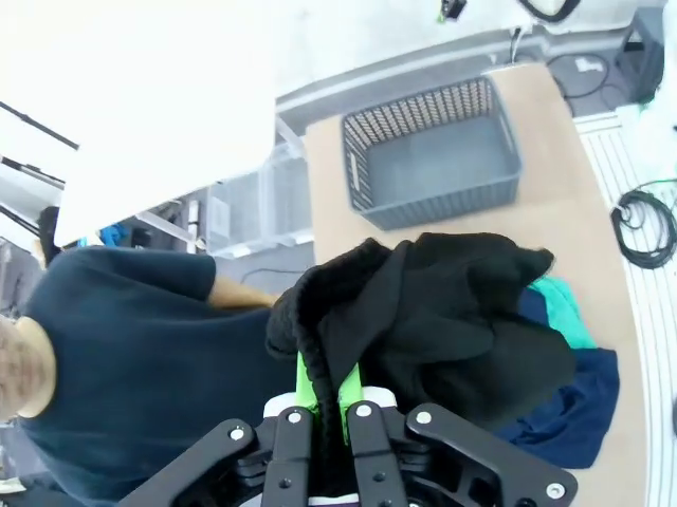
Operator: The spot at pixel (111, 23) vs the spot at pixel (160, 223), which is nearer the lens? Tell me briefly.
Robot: That's the spot at pixel (111, 23).
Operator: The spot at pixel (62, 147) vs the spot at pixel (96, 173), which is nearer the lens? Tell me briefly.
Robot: That's the spot at pixel (96, 173).
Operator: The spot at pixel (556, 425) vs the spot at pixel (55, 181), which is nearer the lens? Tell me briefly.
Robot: That's the spot at pixel (556, 425).
